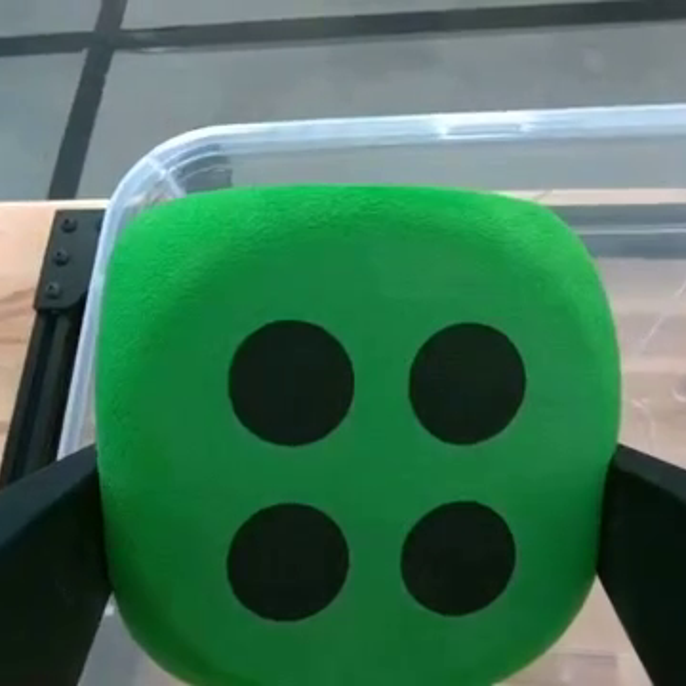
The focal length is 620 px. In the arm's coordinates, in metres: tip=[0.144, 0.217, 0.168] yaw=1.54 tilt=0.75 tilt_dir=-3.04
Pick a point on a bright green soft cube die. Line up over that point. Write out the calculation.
Bright green soft cube die: pixel (351, 484)
Where the gripper would land: (356, 455)
Gap right in the picture ≈ -0.001 m
Gap up in the picture ≈ -0.009 m
Picture right, in the arm's axes = (cos(yaw), sin(yaw)) = (cos(1.54), sin(1.54)) = (0.031, 1.000)
Picture up, in the arm's axes = (-sin(yaw), cos(yaw)) = (-1.000, 0.031)
Move = gap right * picture right + gap up * picture up = -0.001 * (0.031, 1.000) + (-0.009) * (-1.000, 0.031) = (0.009, -0.001) m
Goal = tip + move = (0.144, 0.217) + (0.009, -0.001) = (0.153, 0.216) m
Length of the move = sqrt(0.009^2 + (-0.001)^2) = 0.009 m
Lined up before the move (within 0.02 m)? 0.009 < 0.02, so yes
